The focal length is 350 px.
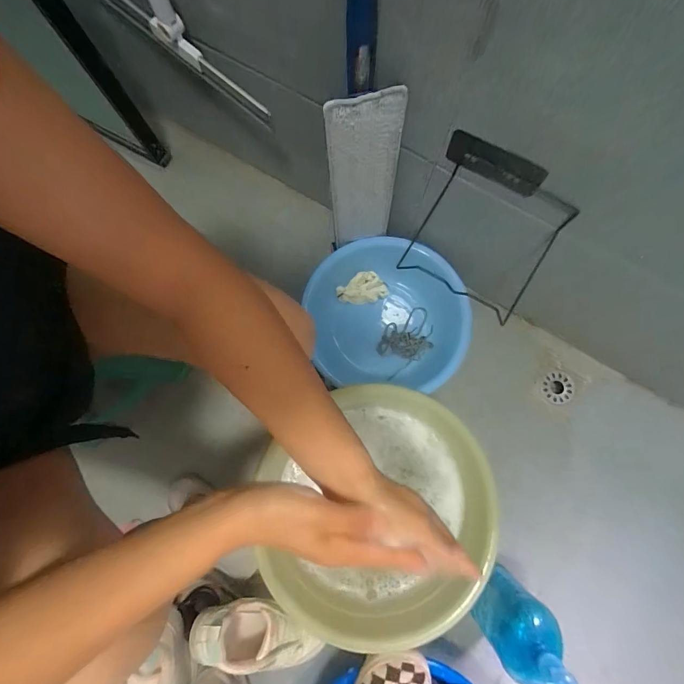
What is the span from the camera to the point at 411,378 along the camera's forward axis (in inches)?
28.59

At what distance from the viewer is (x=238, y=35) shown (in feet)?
1.928

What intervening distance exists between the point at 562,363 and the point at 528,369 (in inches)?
2.78

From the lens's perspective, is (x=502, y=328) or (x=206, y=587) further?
(x=502, y=328)

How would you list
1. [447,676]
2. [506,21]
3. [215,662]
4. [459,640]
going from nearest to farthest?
[506,21]
[215,662]
[447,676]
[459,640]

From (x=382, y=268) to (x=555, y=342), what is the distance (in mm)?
416

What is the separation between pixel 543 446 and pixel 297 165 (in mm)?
797

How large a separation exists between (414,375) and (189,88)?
2.438 feet

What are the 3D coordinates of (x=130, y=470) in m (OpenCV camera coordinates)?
(-0.439, 0.267, 0.720)

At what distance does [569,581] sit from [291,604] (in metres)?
0.563

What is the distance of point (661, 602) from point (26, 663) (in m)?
0.981

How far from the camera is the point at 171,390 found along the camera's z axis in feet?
2.397

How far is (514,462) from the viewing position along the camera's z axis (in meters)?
0.764

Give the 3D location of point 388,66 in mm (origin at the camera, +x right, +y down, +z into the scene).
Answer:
(65, -388, 498)

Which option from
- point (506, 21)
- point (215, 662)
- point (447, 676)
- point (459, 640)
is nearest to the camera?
point (506, 21)

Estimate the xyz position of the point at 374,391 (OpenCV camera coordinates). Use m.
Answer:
(0.056, 0.086, 0.607)

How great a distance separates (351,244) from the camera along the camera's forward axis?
71.7cm

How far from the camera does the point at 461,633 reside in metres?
0.670

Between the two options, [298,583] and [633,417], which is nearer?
[298,583]

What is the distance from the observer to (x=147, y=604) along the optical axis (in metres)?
0.246

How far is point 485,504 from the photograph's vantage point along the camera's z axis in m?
0.569

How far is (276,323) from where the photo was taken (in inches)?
11.60

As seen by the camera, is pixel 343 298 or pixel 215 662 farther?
pixel 343 298
